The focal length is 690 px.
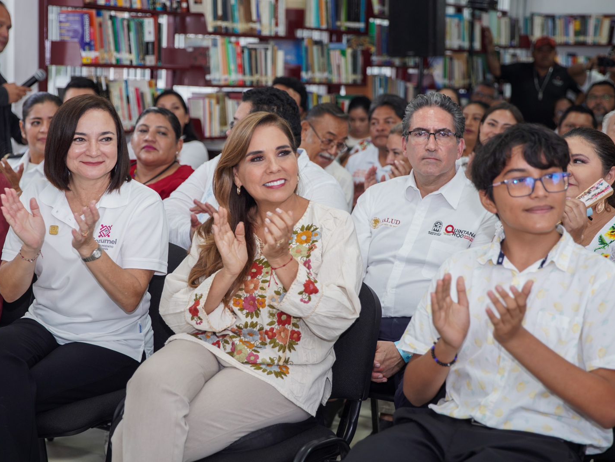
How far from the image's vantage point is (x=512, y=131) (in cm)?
165

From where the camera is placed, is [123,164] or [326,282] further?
[123,164]

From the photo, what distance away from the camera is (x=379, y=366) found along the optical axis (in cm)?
221

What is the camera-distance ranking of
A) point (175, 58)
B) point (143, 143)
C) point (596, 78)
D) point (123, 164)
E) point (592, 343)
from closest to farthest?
point (592, 343) → point (123, 164) → point (143, 143) → point (175, 58) → point (596, 78)

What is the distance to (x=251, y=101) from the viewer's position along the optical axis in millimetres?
3069

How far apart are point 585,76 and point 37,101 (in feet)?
19.1

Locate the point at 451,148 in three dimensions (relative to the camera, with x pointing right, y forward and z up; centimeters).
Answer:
(55, 259, 31)

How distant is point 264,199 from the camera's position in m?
2.13

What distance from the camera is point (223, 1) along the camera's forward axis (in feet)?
19.1

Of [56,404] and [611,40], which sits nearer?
[56,404]

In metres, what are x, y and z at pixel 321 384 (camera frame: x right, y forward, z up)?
(0.04, 1.96, -0.44)

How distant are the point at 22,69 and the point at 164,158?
2.00 meters

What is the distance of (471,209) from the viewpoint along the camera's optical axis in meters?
2.48

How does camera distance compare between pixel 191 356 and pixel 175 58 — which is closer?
pixel 191 356

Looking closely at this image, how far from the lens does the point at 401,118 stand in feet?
15.4

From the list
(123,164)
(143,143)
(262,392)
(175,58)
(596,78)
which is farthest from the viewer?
(596,78)

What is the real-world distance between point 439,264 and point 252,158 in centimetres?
78

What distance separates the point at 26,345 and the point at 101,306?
0.25 metres

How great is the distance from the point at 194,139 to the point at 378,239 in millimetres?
2841

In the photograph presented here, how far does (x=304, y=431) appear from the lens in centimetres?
190

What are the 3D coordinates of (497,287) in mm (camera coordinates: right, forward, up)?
(395, 1420, -117)

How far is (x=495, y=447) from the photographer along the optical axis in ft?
5.01

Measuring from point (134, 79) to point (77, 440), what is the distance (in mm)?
3437
